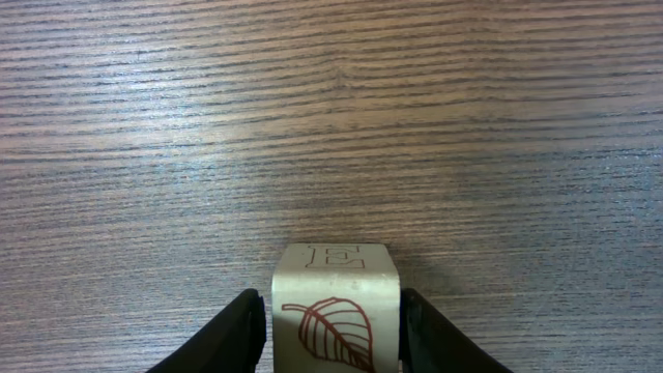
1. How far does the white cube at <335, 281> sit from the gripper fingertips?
2.0 centimetres
